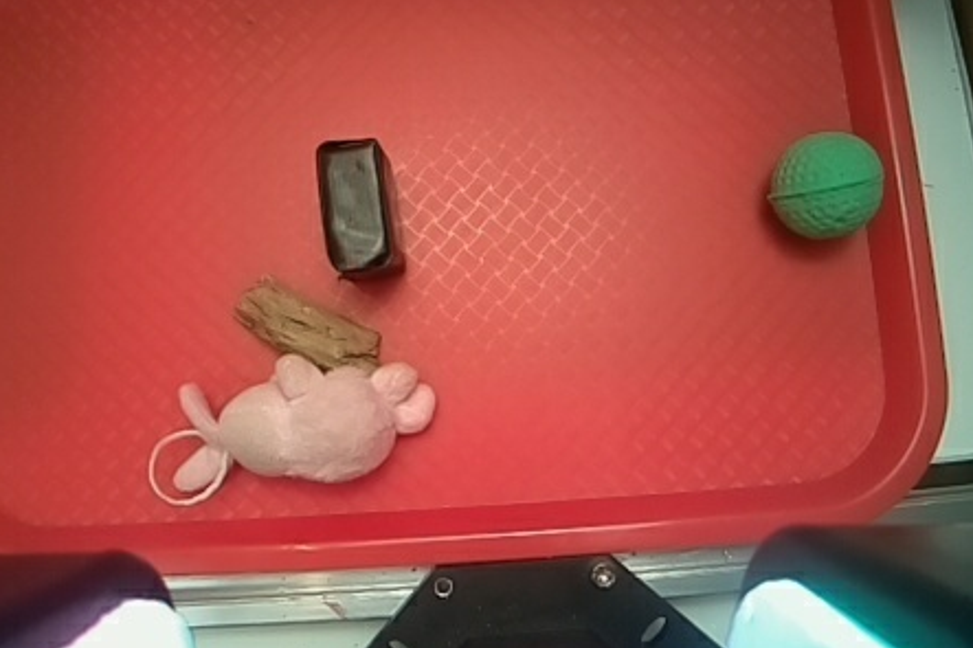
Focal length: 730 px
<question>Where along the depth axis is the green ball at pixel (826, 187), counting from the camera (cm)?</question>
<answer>I'd estimate 27.1 cm.</answer>
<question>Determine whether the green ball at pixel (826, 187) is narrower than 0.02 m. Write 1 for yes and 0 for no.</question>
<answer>0</answer>
